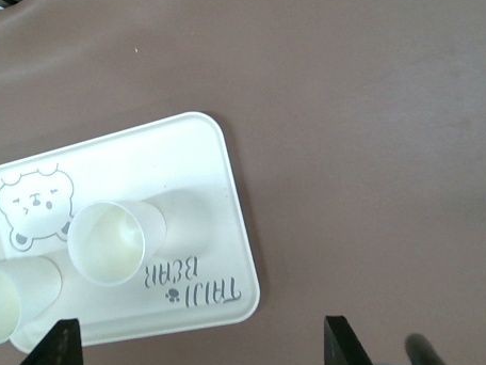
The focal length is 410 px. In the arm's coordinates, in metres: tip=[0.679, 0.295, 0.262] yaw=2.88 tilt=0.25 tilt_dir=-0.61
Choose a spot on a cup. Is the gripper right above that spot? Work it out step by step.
Cup: pixel (112, 238)
Going straight down, the gripper lands at: (276, 223)
Error right in the picture ≈ -0.175 m
Error up in the picture ≈ -0.018 m
Picture right, in the arm's axes = (cos(yaw), sin(yaw)) = (cos(2.88), sin(2.88)) = (-0.966, 0.259)
Picture up, in the arm's axes = (-sin(yaw), cos(yaw)) = (-0.259, -0.966)
Move = error right × picture right + error up × picture up = -0.175 × (-0.966, 0.259) + (-0.018) × (-0.259, -0.966) = (0.174, -0.028) m
New position = tip + move = (0.679, 0.295) + (0.174, -0.028) = (0.853, 0.267) m
Length of the move = √(0.174² + (-0.028)²) = 0.176 m
Lined up (within 0.02 m)? 0.176 ≥ 0.02, so no
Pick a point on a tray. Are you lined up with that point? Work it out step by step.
Tray: pixel (168, 163)
Going straight down, the gripper lands at: (276, 223)
Error right in the picture ≈ -0.114 m
Error up in the picture ≈ 0.062 m
Picture right, in the arm's axes = (cos(yaw), sin(yaw)) = (cos(2.88), sin(2.88)) = (-0.966, 0.259)
Picture up, in the arm's axes = (-sin(yaw), cos(yaw)) = (-0.259, -0.966)
Move = error right × picture right + error up × picture up = -0.114 × (-0.966, 0.259) + 0.062 × (-0.259, -0.966) = (0.094, -0.089) m
New position = tip + move = (0.679, 0.295) + (0.094, -0.089) = (0.773, 0.206) m
Length of the move = √(0.094² + (-0.089)²) = 0.129 m
Lined up (within 0.02 m)? 0.129 ≥ 0.02, so no
